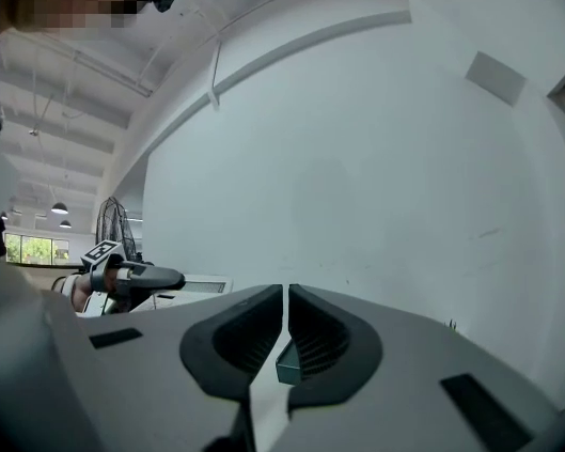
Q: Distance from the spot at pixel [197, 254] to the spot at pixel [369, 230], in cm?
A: ~81.7 cm.
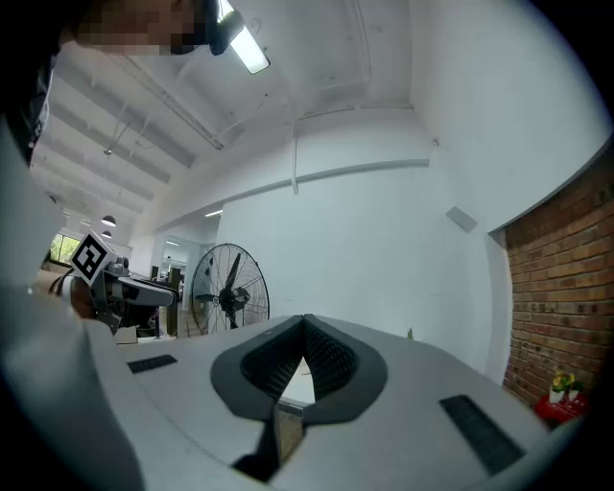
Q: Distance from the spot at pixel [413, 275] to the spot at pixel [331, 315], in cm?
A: ~64.9 cm.
